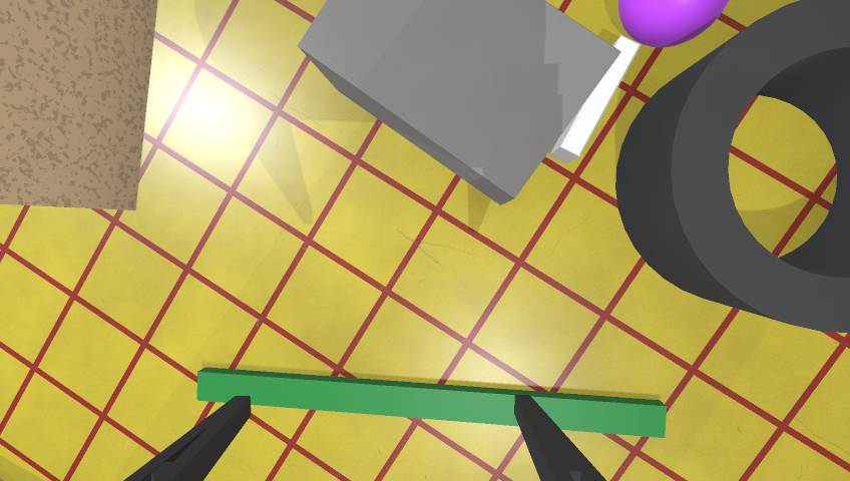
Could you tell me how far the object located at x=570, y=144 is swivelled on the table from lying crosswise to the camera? 62°
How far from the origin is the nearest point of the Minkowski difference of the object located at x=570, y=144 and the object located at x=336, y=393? 10.9 centimetres
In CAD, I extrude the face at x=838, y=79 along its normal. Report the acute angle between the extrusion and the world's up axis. 90°
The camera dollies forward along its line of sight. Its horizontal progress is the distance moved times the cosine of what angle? 85°
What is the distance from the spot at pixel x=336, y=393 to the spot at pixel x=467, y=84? 15.1 centimetres
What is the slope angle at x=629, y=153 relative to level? 90°
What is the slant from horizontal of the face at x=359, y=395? 0°
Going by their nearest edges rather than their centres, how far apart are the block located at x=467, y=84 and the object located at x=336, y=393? 8.8 centimetres
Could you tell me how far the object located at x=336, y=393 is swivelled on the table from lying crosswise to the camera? 2°
